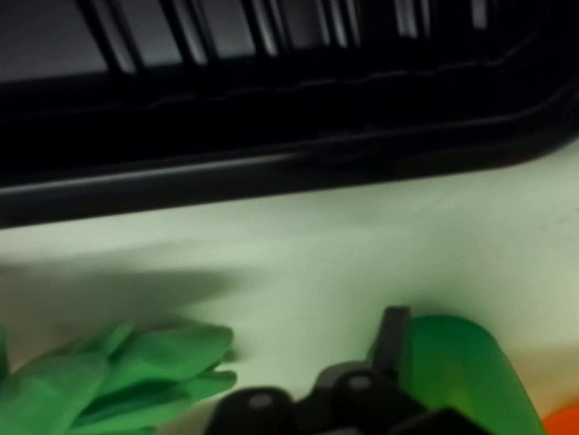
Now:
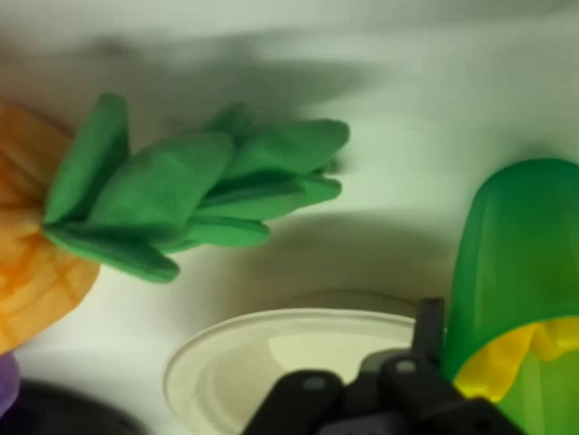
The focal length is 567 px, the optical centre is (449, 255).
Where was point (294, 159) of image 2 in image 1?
[175, 368]
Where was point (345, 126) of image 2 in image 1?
[229, 330]
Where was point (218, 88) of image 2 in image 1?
[105, 295]
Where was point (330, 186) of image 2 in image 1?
[222, 380]
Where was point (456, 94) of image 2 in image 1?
[341, 285]
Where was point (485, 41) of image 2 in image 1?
[361, 240]
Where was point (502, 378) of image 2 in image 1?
out of view
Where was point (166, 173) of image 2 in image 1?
[36, 398]
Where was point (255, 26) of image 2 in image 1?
[137, 241]
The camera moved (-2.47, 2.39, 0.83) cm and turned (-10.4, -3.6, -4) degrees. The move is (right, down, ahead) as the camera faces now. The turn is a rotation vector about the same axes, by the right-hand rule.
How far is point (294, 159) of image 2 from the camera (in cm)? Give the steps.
In image 1: (175, 368)
Lens distortion: small
Without the rotation = (175, 368) rotated by (10.4, 3.6, 4) degrees = (218, 245)
Shift in y = 245 - 159 = 86 px
Pixels from centre = 245 - 255 = -10 px
Depth = (focal length · move down - pixels from centre · move ahead) / shift = (567 · 2.39 - (-10) · 0.83) / 86 = (1355.13 - (-8.3)) / 86 = 1363.43 / 86 = 15.9 cm
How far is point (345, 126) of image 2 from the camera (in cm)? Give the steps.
In image 1: (229, 330)
Lens distortion: small
Without the rotation = (229, 330) rotated by (10.4, 3.6, 4) degrees = (269, 212)
Shift in y = 212 - 126 = 86 px
Pixels from centre = 212 - 255 = -43 px
Depth = (focal length · move down - pixels from centre · move ahead) / shift = (567 · 2.39 - (-43) · 0.83) / 86 = (1355.13 - (-35.69)) / 86 = 1390.82 / 86 = 16.2 cm
